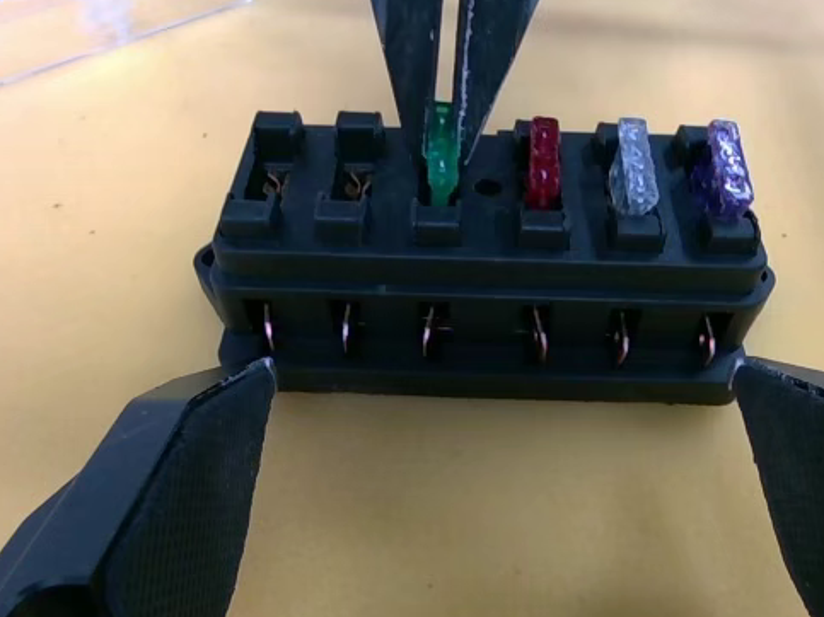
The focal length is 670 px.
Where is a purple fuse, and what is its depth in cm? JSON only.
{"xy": [722, 179], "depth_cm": 11.0}
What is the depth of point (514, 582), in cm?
10.3
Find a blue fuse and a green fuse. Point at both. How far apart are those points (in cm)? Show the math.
Blue fuse: at (635, 193), depth ≈ 10.8 cm
Green fuse: at (442, 149), depth ≈ 10.8 cm
Gap across the image ≈ 3.2 cm
Depth gap = 10.8 - 10.8 = 0.0 cm
Distance = √(gap across the image² + depth gap²) = √(3.2² + 0.0²) = 3.2 cm
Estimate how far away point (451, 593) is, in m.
0.102
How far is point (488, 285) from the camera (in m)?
0.112
